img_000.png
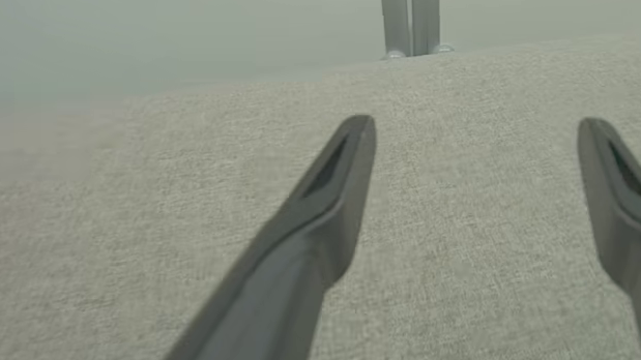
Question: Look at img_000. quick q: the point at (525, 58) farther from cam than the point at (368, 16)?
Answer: nope

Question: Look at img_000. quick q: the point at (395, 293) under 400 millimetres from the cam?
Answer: yep

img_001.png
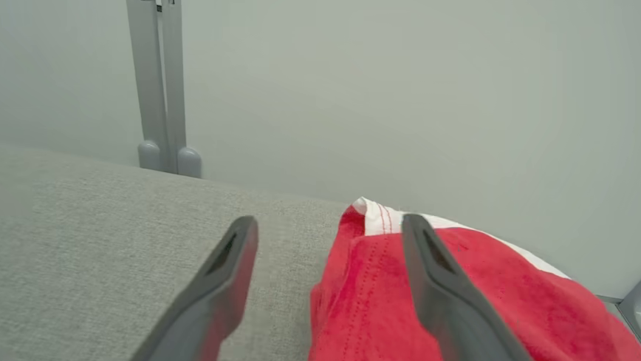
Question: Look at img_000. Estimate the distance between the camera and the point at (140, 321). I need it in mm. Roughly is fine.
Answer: It's 215 millimetres away.

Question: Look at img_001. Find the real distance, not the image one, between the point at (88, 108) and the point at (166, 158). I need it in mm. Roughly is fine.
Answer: Looks like 153 millimetres.

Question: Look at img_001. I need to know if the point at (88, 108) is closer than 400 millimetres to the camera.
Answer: nope

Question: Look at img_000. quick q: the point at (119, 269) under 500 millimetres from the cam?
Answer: yep

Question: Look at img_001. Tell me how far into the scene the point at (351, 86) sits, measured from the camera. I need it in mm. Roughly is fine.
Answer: The depth is 570 millimetres.

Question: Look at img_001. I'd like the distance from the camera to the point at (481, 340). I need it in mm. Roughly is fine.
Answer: I'd estimate 68 millimetres.

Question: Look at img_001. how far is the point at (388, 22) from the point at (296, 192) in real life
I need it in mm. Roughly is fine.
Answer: Just about 321 millimetres.

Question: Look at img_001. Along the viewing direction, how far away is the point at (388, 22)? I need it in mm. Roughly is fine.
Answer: The point at (388, 22) sits about 519 millimetres away.

